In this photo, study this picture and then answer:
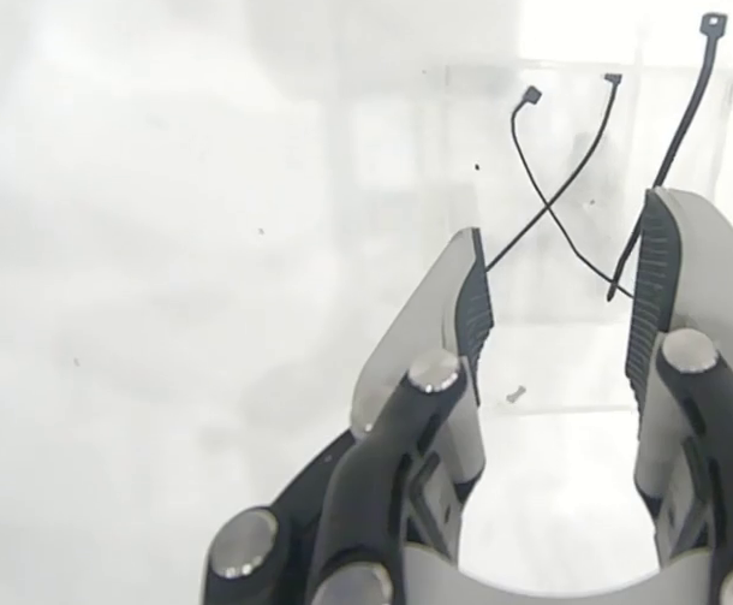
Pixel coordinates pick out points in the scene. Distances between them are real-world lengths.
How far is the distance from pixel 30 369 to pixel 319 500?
16.0 centimetres

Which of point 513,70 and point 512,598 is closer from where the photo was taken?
point 512,598

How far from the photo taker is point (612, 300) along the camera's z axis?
16.5 cm

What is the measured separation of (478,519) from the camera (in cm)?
21.8

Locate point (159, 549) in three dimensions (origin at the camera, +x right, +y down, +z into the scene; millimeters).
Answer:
(-66, 86, 247)

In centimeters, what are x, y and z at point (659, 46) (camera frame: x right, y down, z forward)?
(7.9, -7.2, 12.7)

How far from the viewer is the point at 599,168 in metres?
0.147

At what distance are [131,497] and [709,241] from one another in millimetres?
217

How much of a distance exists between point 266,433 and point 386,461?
0.143 metres

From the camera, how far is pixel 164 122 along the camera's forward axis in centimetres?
17.1

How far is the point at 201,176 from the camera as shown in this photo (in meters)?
0.176

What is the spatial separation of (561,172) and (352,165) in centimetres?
6.2

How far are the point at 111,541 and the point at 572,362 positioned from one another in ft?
0.581

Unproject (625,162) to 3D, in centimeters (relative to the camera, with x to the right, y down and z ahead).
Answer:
(7.6, -4.1, 14.4)

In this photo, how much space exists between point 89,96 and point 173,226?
0.129 ft

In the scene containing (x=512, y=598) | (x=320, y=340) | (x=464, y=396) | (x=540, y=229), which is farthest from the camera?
(x=320, y=340)

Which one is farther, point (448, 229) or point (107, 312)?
point (107, 312)

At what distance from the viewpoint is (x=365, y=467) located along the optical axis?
0.078m

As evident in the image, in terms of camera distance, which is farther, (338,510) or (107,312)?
(107,312)

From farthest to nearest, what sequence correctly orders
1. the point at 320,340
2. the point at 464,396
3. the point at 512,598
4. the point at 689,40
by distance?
the point at 320,340 → the point at 689,40 → the point at 464,396 → the point at 512,598

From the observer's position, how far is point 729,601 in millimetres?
53

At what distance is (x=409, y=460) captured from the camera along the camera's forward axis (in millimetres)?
77

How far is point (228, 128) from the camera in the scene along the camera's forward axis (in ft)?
0.550
